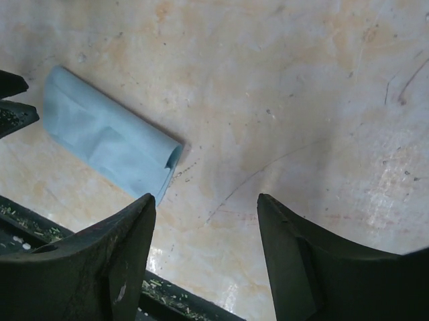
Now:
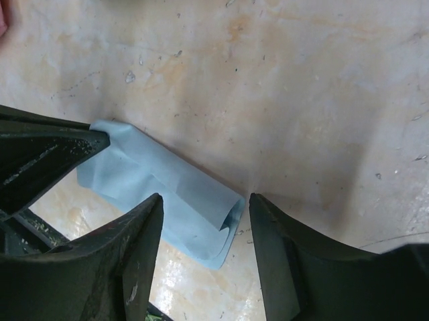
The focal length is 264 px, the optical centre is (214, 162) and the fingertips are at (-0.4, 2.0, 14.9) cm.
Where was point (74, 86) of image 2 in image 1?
[32, 70]
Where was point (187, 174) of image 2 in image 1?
[138, 126]
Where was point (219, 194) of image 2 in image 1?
[163, 141]
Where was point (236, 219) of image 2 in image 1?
[174, 162]
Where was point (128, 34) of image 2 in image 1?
[77, 21]
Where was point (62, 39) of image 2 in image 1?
[18, 29]
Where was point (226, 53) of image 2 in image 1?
[156, 31]
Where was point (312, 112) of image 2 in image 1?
[220, 71]
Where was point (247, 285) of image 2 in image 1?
[189, 217]
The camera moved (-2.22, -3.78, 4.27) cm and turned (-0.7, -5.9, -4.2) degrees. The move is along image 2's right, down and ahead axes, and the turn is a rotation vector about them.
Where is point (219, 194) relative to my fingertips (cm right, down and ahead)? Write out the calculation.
Match in image 1: (163, 141)
Lens distortion: small
Without the rotation = (163, 141) rotated by (0.7, 5.9, 4.2) degrees = (192, 135)
Parallax in y = 135 − 194 = -59 px
Pixels from centre = 135 − 162 = -27 px
Depth = (focal length × move down − pixels from centre × move ahead) ÷ parallax = (264 × (-3.78) − (-27) × 4.27) ÷ (-59) = (-997.92 − (-115.29)) ÷ (-59) = -882.63 ÷ (-59) = 15.0 cm
Right of the camera = (x − centre x) × depth ÷ focal length = (219 − 214) × 15.0 ÷ 264 = 0.3 cm
Down from the camera = (y − centre y) × depth ÷ focal length = (194 − 162) × 15.0 ÷ 264 = 1.8 cm
Offset = (right, down, depth) − fingertips = (0.3, 1.8, 15.0) − (-0.4, 2.0, 14.9) = (0.7, -0.2, 0.1) cm
If I closed now, would that point be between the fingertips? yes
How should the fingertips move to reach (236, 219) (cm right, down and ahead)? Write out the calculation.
Match in image 1: (174, 162)
Lens distortion: small
Without the rotation = (174, 162) rotated by (0.7, 5.9, 4.2) degrees = (202, 157)
Parallax in y = 157 − 219 = -62 px
Pixels from centre = 157 − 162 = -5 px
Depth = (focal length × move down − pixels from centre × move ahead) ÷ parallax = (264 × (-3.78) − (-5) × 4.27) ÷ (-62) = (-997.92 − (-21.35)) ÷ (-62) = -976.57 ÷ (-62) = 15.8 cm
Right of the camera = (x − centre x) × depth ÷ focal length = (236 − 214) × 15.8 ÷ 264 = 1.3 cm
Down from the camera = (y − centre y) × depth ÷ focal length = (219 − 162) × 15.8 ÷ 264 = 3.4 cm
Offset = (right, down, depth) − fingertips = (1.3, 3.4, 15.8) − (-0.4, 2.0, 14.9) = (1.7, 1.4, 0.9) cm
If I closed now, would that point be between the fingertips? maybe
